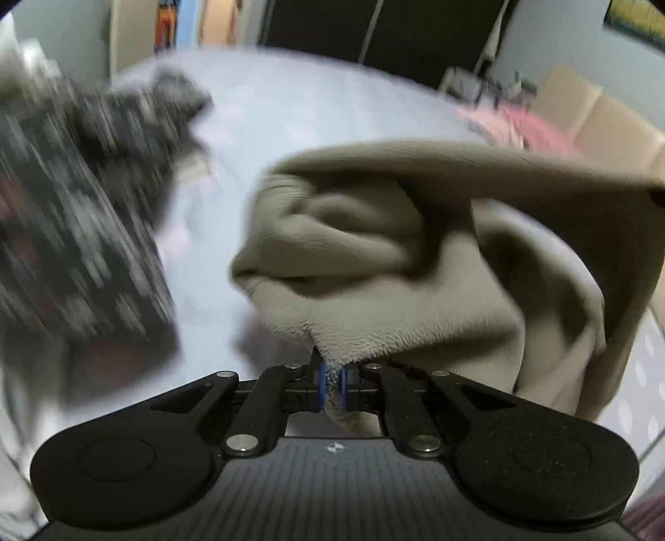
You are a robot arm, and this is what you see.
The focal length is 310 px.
When the point at (x=353, y=31) and the point at (x=224, y=282) are compared by distance to the camera, the closer is the point at (x=224, y=282).
When the point at (x=405, y=395) and the point at (x=232, y=227) are compared by camera distance, the farther is the point at (x=232, y=227).
As far as I can tell, the point at (x=509, y=445) is 54 mm from the camera.
The camera sees the point at (x=262, y=87) at a depth of 749 mm.
The depth of the point at (x=511, y=142) is 986 mm.
The point at (x=405, y=395) lies at a distance from the point at (x=232, y=227) of about 339 mm.
The point at (x=224, y=282) and the point at (x=509, y=445) sit about 310 mm from each other.
